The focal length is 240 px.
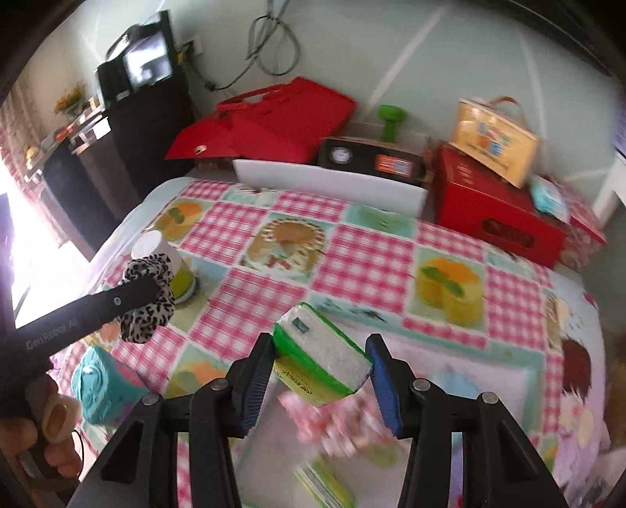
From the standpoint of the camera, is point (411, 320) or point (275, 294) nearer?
point (411, 320)

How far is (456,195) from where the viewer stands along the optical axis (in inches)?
14.69

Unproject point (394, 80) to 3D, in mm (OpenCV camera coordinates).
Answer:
(195, -494, 437)

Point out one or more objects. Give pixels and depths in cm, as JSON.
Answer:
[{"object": "white tray", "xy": [329, 186], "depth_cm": 42.6}, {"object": "green tissue pack", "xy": [321, 360], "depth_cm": 9.7}, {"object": "yellow carton", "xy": [493, 143], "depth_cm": 35.0}]

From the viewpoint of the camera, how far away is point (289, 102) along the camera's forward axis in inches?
17.22

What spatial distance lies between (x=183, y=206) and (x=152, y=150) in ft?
1.15

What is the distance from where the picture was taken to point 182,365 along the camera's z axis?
24.6 cm

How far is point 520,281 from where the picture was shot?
28.2 cm

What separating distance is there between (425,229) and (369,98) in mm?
429

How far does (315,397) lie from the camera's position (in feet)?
0.37

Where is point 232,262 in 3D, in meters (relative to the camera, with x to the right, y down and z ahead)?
(-0.123, -0.020, 0.336)

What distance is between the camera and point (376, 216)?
0.37m

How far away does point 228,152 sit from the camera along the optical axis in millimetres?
480

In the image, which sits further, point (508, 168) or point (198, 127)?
point (198, 127)

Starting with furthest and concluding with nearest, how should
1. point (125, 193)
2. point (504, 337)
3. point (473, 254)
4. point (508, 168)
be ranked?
point (125, 193), point (508, 168), point (473, 254), point (504, 337)

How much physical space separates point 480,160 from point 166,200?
2.318ft

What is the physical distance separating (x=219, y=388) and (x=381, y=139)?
26.62 inches

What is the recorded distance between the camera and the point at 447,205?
1.276ft
